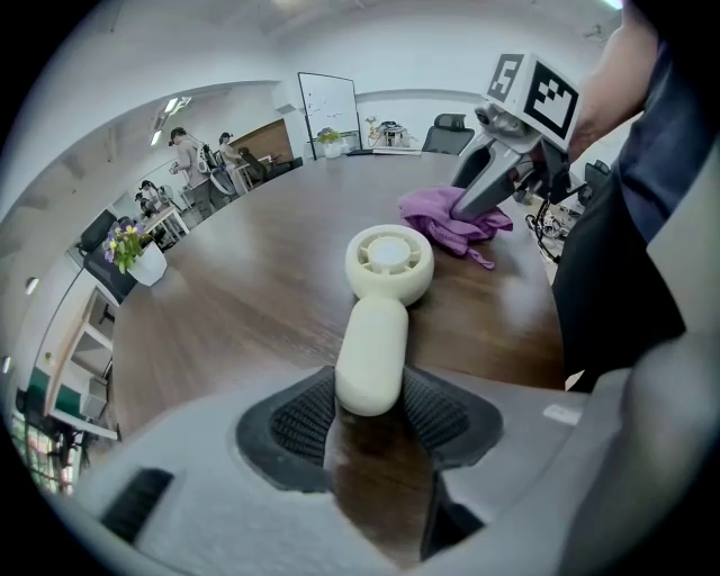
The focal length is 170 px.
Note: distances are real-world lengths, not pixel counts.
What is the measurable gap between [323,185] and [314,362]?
0.433m

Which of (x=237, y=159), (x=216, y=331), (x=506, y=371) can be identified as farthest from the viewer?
(x=237, y=159)

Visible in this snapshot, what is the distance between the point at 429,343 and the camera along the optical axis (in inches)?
4.75

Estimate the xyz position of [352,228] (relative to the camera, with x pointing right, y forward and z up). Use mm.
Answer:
(-19, 236, 80)

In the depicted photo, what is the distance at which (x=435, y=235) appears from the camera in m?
0.176

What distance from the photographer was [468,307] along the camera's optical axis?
0.445 ft

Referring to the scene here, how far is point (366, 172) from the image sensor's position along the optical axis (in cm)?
44.1

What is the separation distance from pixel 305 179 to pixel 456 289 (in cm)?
54.4

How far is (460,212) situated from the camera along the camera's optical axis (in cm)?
16.5

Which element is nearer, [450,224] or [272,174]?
[450,224]

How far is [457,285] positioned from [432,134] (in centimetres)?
195.5

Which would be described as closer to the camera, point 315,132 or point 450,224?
point 450,224

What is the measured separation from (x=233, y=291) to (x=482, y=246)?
0.314 m

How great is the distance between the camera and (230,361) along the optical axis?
12.3cm

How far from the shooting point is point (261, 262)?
209mm

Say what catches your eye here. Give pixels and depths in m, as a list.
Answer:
- cream plastic handheld fan (383, 304): 0.105 m

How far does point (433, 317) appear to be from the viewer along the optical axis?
13.4 centimetres

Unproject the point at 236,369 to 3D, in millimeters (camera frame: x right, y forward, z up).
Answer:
(-112, 118, -74)
